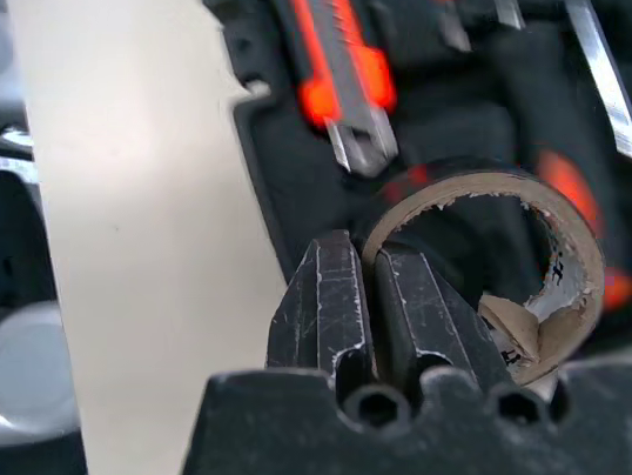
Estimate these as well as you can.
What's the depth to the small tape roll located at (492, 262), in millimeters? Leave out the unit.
141
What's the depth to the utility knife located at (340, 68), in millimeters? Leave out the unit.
152
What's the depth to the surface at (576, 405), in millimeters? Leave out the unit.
49
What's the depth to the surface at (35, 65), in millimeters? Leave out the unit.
187
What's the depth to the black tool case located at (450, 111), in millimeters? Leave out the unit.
153
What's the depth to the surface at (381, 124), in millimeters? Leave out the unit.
152
